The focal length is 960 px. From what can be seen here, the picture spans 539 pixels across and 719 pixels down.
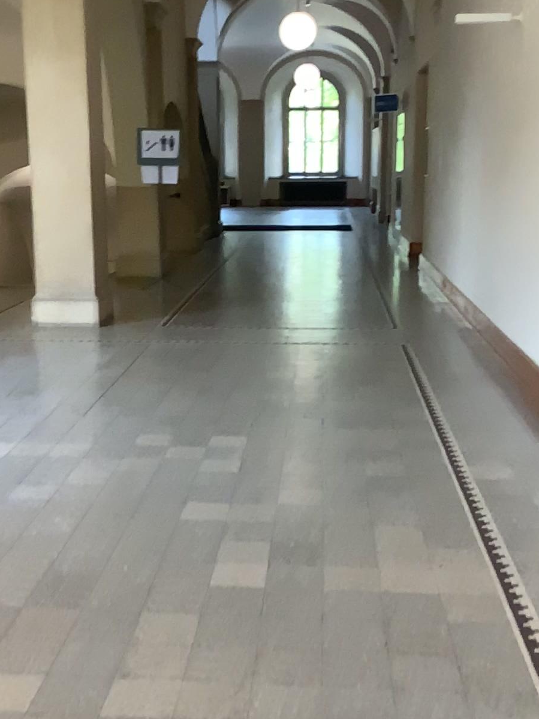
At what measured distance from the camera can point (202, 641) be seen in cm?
307

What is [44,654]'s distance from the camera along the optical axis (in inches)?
117

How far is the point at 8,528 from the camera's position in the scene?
3946 millimetres

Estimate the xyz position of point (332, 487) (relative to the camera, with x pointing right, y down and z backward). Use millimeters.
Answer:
(290, 589, -4434)

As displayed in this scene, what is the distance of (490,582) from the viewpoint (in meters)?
3.49

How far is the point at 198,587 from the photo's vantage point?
3451mm

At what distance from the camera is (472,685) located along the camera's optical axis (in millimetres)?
2818

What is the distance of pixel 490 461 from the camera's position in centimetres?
479

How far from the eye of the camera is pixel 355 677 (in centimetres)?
286

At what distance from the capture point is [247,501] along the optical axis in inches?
168
